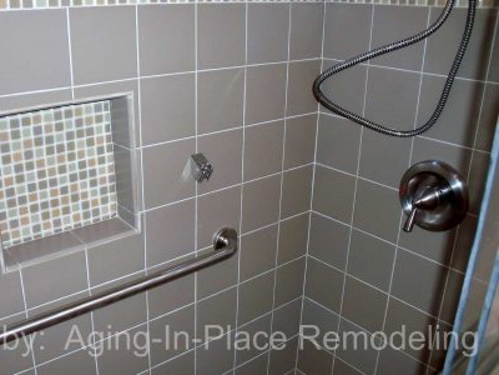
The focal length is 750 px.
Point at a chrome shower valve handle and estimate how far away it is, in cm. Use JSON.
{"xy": [433, 196], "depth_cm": 161.1}
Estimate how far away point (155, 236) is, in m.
1.645
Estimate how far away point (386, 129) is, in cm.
168.3
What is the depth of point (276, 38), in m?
1.699
